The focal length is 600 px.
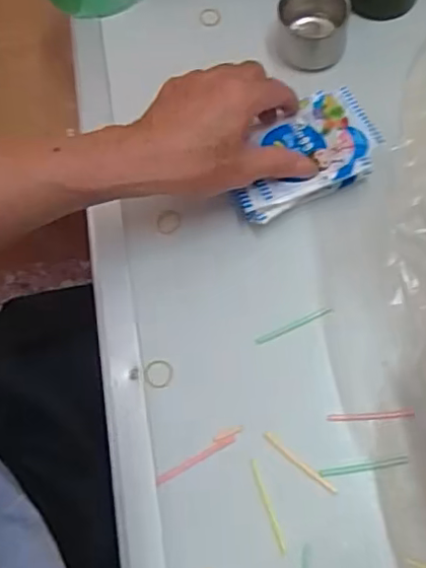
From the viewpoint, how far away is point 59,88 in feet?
2.282

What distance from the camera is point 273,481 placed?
42.9 cm

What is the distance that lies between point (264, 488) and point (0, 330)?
0.943ft

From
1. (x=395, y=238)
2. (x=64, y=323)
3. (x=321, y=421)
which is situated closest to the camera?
(x=395, y=238)

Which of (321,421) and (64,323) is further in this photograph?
(64,323)

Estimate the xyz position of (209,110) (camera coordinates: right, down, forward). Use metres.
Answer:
(-0.003, -0.117, 0.396)

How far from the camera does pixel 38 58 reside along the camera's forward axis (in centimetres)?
72.2

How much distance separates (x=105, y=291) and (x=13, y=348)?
0.129m

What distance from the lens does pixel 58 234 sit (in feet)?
3.172

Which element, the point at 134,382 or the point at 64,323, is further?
the point at 64,323

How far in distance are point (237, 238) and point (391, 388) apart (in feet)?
0.534

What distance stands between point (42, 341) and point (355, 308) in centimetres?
28.5

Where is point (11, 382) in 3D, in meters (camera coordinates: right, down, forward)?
(-0.166, 0.080, 0.526)

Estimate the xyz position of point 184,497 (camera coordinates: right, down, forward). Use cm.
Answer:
(-1.9, 14.5, 43.1)

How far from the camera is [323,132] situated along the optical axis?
46.6 centimetres

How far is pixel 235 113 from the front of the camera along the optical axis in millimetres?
395

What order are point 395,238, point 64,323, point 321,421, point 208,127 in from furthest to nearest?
1. point 64,323
2. point 321,421
3. point 208,127
4. point 395,238

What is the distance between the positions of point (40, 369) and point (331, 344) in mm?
251

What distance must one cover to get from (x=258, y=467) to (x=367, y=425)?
0.082 m

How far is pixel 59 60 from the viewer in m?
0.711

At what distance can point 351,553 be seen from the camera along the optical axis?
16.05 inches

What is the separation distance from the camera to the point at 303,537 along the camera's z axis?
0.416 meters

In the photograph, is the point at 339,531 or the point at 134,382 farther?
the point at 134,382
